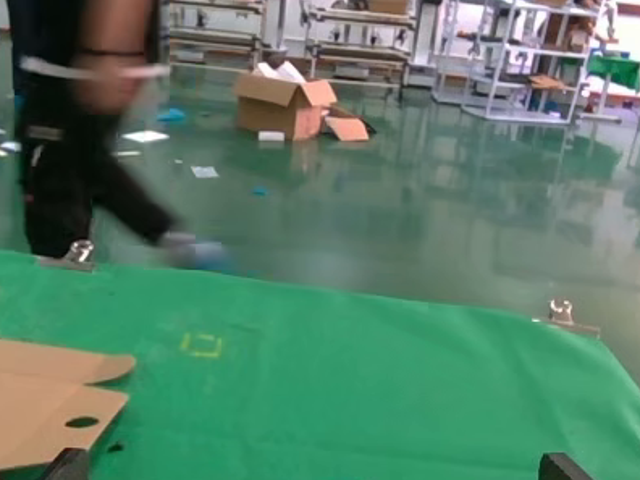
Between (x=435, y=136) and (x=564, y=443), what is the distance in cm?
439.9

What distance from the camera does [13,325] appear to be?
2.061ft

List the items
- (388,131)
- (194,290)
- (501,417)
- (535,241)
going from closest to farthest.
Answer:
(501,417) → (194,290) → (535,241) → (388,131)

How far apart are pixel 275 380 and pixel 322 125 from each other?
4130 mm

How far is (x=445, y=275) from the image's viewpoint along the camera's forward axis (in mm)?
2731

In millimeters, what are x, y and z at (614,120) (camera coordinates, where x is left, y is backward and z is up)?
(-2674, -5855, 1093)

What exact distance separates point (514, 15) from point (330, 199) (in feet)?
9.088

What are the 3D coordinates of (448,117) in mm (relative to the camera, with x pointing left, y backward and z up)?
(-1087, -5414, 1049)

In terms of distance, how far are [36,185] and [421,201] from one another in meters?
2.671

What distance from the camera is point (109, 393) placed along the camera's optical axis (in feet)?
1.720

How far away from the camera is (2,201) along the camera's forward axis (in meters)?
2.869

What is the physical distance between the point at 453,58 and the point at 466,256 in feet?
10.742

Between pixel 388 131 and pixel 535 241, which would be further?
pixel 388 131

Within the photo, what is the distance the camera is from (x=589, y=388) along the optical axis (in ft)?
2.093

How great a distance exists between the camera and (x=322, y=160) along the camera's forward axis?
3.990 meters

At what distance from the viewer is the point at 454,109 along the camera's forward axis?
5.659 meters

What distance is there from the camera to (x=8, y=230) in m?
2.609

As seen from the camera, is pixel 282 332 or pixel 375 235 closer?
pixel 282 332

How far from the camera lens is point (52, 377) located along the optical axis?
1.808 ft

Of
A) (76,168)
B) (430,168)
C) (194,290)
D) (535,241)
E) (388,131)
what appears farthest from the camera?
(388,131)

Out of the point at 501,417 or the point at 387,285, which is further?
the point at 387,285

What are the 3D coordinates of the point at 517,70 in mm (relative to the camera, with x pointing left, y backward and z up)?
(-1688, -5439, 1455)

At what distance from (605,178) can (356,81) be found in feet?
8.351
